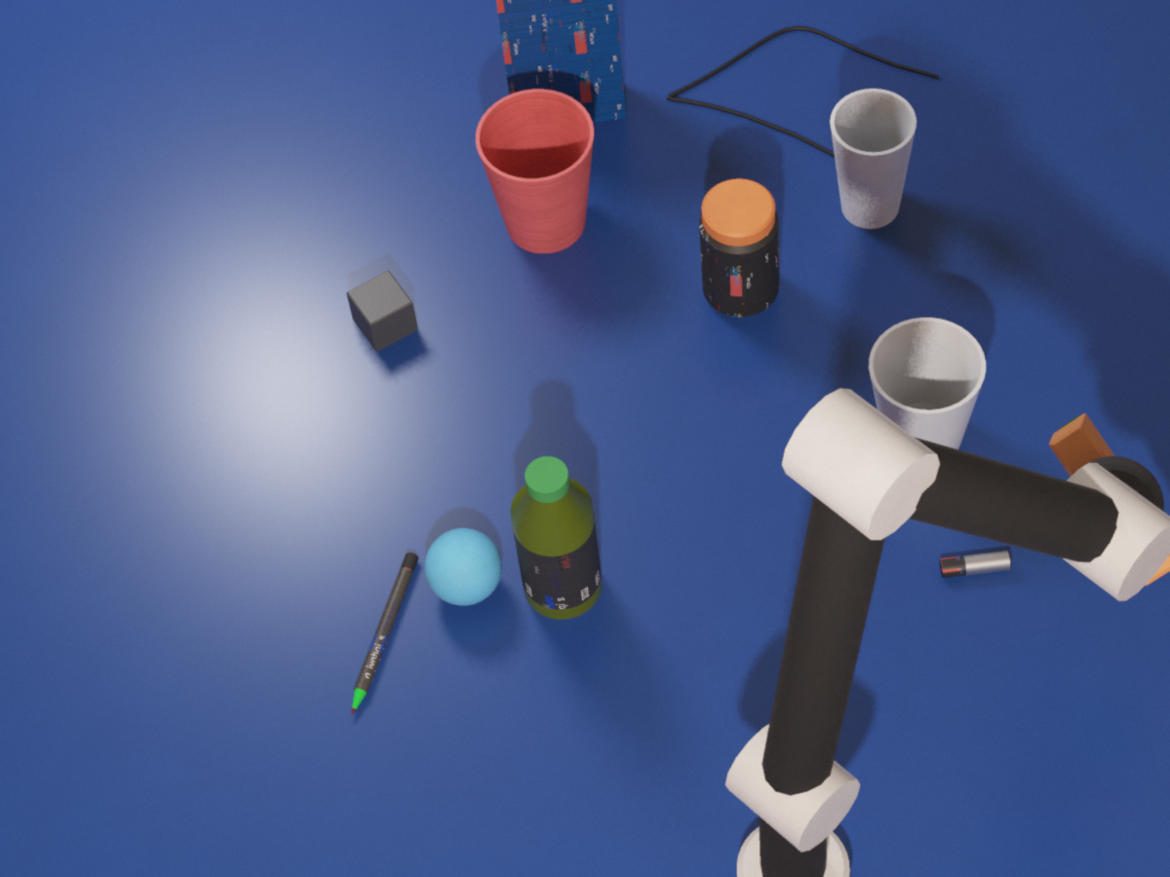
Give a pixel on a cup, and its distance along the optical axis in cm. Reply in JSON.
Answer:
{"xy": [927, 378], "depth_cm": 205.6}

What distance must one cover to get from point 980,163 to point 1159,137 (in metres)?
0.147

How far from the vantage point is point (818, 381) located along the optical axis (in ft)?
6.887

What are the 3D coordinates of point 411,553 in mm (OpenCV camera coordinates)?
(-129, 86, 2028)

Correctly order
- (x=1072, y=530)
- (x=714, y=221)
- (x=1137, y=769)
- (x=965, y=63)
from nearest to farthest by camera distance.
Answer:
1. (x=1072, y=530)
2. (x=1137, y=769)
3. (x=714, y=221)
4. (x=965, y=63)

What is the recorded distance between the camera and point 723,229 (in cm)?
204.9

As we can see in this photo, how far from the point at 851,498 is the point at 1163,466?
2.107 feet

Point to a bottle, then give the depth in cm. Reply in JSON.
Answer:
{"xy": [556, 541], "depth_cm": 191.0}

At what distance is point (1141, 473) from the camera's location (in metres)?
1.704

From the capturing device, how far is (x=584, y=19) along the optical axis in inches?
84.46

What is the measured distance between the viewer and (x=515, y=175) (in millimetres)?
2189

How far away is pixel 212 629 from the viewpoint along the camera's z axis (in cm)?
201.6

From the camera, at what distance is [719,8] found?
2311 mm

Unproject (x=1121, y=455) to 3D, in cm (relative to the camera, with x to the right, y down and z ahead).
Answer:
(40.3, 1.3, 204.5)

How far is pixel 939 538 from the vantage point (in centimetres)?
201.7

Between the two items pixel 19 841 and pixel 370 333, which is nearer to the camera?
pixel 19 841

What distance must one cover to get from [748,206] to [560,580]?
32.9 centimetres

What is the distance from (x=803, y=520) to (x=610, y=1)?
439 mm

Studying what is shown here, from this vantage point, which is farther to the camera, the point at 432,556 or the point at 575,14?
the point at 575,14
